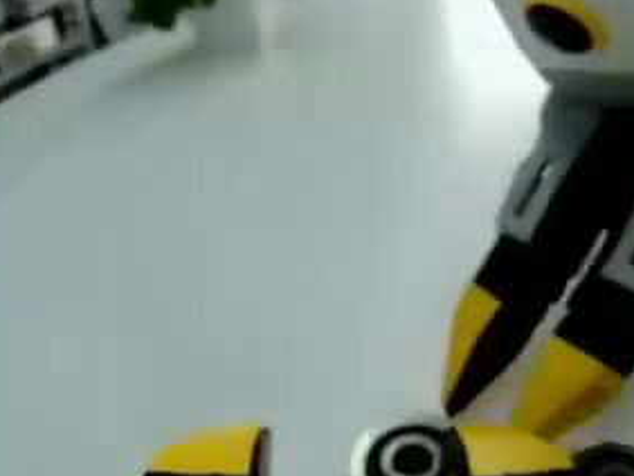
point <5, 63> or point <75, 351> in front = point <75, 351>
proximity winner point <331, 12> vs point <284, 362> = point <284, 362>
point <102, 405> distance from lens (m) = 0.20
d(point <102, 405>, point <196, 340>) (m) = 0.06
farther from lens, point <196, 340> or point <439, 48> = point <439, 48>
